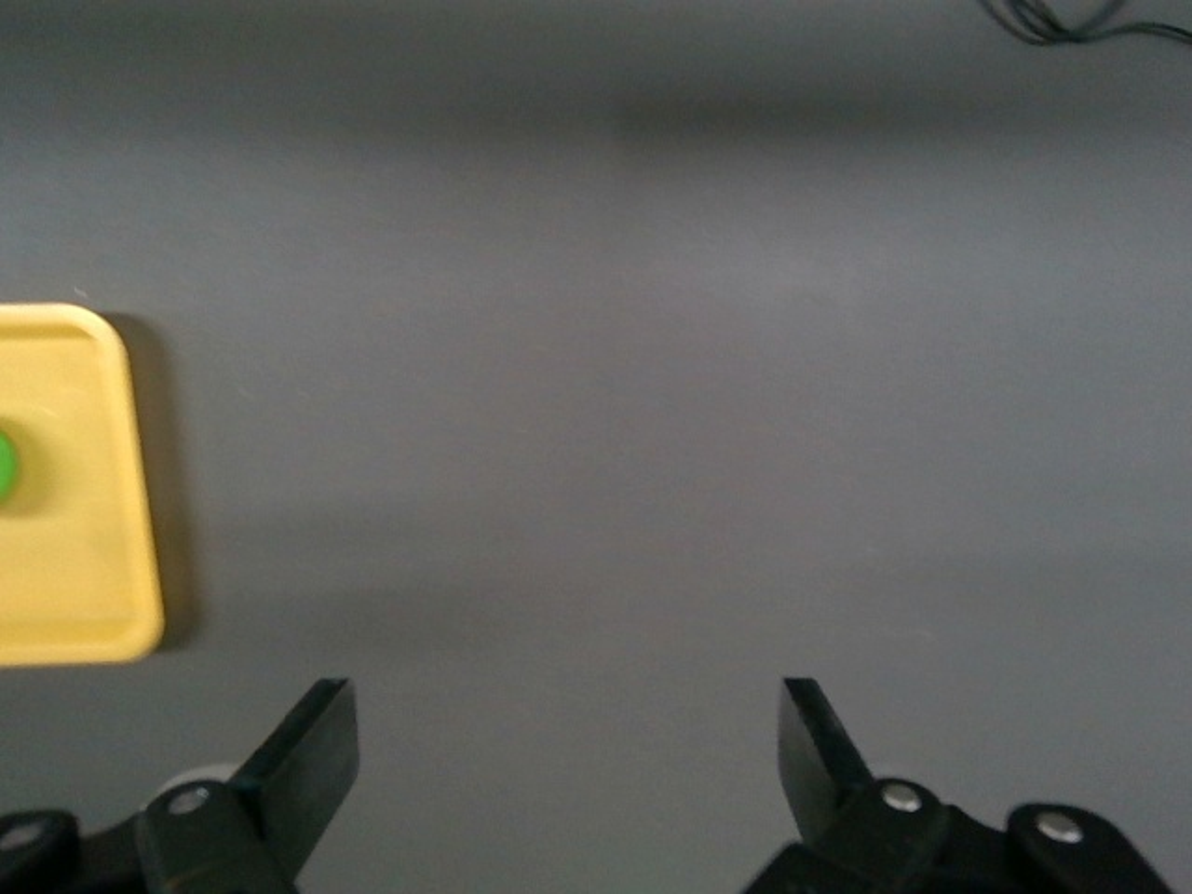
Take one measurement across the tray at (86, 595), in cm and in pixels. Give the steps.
Actual size ≈ 26.5 cm
Edge pixels: (83, 308), (83, 663)
Apparent size = 663 − 308 = 355 px
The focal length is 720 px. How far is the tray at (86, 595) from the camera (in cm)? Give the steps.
Depth = focal length × actual size / apparent size = 720 × 26.5 / 355 = 53.7 cm
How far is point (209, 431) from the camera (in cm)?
53.6
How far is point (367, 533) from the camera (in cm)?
55.4
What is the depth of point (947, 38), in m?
0.512
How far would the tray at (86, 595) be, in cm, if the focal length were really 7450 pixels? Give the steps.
Depth = focal length × actual size / apparent size = 7450 × 26.5 / 355 = 556.1 cm
